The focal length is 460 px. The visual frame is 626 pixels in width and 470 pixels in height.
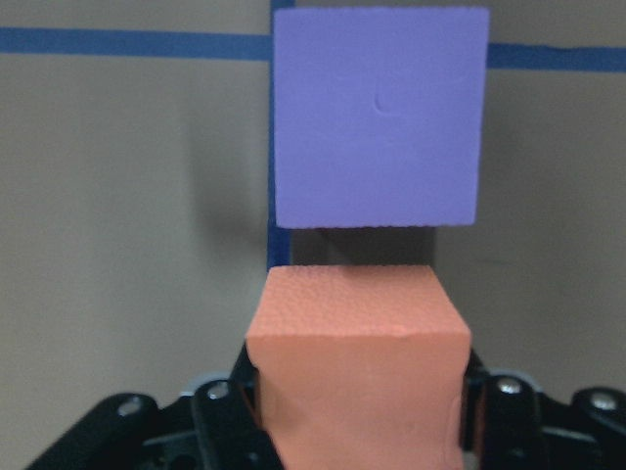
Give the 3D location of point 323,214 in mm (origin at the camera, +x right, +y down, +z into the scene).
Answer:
(1, -5, 134)

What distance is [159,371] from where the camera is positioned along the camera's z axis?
0.213m

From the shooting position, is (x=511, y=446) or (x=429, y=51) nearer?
(x=511, y=446)

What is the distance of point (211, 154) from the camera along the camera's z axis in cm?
19.4

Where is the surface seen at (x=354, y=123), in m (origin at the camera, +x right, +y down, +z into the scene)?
(0.009, -0.031, 0.129)

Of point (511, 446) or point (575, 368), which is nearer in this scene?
point (511, 446)

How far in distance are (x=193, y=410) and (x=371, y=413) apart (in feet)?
0.169

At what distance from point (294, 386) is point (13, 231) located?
0.515 feet

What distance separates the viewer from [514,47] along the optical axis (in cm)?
18.6

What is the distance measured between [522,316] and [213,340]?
0.466ft

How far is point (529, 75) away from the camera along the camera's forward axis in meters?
0.189

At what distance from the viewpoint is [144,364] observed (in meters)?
0.213

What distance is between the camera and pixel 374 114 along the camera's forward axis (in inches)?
5.05

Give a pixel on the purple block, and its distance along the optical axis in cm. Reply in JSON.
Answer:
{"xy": [380, 117], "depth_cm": 12.8}

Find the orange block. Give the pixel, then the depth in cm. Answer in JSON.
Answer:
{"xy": [358, 361], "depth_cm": 12.4}

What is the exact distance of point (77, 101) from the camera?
18.9 centimetres

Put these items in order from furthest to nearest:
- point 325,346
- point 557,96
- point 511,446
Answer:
1. point 557,96
2. point 325,346
3. point 511,446

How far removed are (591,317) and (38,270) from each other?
251 millimetres

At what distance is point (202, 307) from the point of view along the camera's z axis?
0.207m
